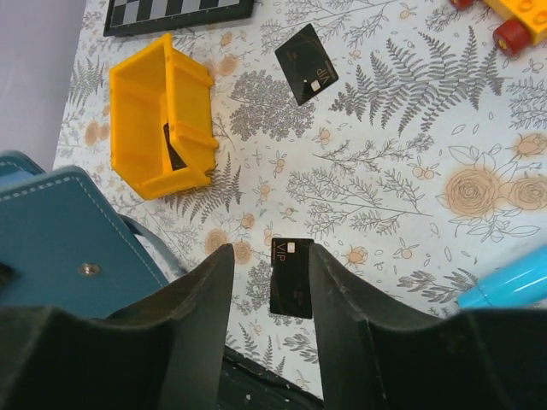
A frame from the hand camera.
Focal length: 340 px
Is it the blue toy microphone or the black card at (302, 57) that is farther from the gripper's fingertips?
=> the black card
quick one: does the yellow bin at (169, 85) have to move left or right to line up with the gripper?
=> right
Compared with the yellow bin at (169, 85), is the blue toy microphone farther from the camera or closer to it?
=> closer
